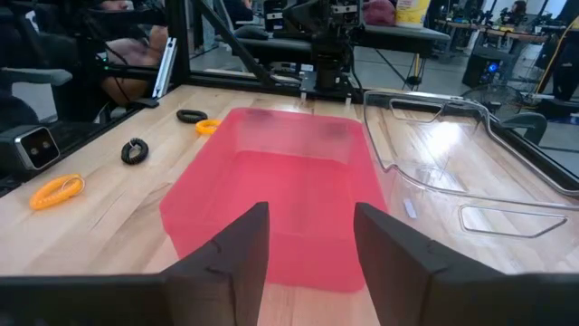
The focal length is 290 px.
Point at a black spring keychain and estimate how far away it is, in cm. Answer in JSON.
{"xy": [137, 143], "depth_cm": 43.5}
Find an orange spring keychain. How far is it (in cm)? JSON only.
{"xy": [65, 186], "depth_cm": 34.6}
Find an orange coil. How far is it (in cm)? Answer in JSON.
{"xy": [205, 127], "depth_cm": 50.7}
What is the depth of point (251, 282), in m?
0.071
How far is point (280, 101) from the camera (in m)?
0.674
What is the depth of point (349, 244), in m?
0.217
